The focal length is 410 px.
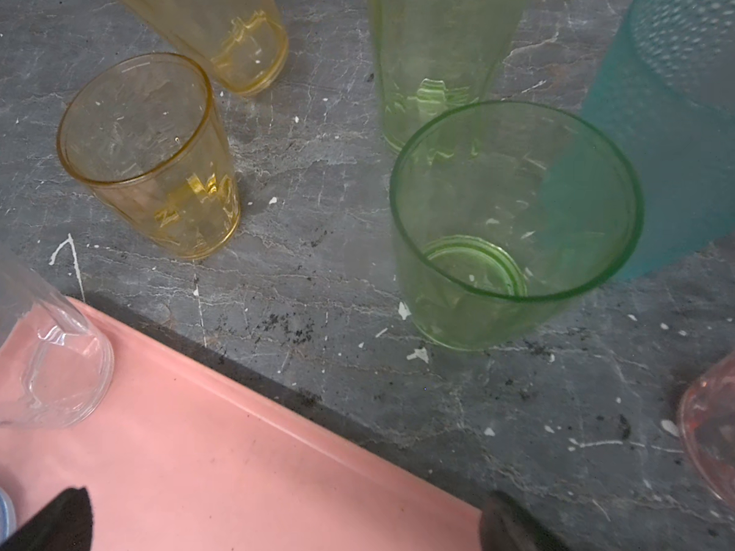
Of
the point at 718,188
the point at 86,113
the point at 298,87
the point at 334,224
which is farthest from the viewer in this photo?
the point at 298,87

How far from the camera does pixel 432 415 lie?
21.8cm

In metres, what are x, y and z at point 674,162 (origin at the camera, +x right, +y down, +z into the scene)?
(0.100, -0.036, 0.162)

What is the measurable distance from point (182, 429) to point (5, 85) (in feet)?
1.239

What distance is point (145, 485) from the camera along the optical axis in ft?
0.646

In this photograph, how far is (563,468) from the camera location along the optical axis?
21.0 cm

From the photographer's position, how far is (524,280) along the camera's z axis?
9.59 inches

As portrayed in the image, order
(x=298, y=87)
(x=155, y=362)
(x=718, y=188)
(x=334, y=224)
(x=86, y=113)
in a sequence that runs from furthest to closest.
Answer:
1. (x=298, y=87)
2. (x=334, y=224)
3. (x=155, y=362)
4. (x=86, y=113)
5. (x=718, y=188)

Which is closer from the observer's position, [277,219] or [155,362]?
[155,362]

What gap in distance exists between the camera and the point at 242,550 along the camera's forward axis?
0.187 metres

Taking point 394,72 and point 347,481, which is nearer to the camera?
point 347,481

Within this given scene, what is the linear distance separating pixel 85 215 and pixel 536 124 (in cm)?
28.9

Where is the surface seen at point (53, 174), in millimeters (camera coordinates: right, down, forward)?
(-253, -77, 288)

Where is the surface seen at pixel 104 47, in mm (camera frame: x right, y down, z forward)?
(-252, -206, 350)

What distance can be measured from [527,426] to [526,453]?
0.45 inches

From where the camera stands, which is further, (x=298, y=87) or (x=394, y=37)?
(x=298, y=87)

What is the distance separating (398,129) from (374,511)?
0.666 ft

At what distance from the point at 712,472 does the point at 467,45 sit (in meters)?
0.200

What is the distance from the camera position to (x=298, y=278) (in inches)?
9.79

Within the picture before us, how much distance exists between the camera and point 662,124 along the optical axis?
0.156 metres

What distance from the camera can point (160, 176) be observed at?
173 millimetres

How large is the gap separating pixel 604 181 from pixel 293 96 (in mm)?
223

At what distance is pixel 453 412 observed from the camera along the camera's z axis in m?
0.219
